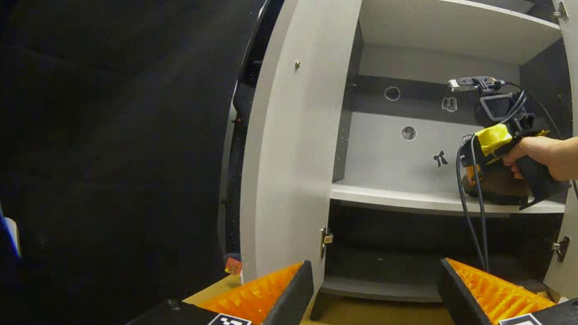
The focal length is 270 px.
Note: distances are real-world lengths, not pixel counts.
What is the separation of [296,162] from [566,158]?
30.2 centimetres

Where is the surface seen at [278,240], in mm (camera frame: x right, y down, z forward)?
(-13, 79, 225)

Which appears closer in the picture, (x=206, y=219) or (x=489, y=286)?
(x=489, y=286)

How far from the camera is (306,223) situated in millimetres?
302

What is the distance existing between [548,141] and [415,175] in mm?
413

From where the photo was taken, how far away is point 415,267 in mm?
455

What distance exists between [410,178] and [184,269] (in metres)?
0.886

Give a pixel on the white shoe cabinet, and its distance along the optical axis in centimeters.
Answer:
[445,24], 42.3 centimeters

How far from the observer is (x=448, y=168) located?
0.567 meters

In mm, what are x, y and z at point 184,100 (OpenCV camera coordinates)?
(-389, -233, 851)

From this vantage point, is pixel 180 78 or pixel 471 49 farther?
pixel 180 78

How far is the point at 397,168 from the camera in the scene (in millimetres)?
617

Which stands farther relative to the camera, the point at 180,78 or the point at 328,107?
the point at 180,78

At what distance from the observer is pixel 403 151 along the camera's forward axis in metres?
0.608

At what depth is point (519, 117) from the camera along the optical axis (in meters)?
0.243

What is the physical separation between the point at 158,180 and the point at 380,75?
0.780 m

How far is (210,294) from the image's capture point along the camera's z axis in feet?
1.661

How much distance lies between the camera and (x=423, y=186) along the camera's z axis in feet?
1.949

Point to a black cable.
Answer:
[467,219]
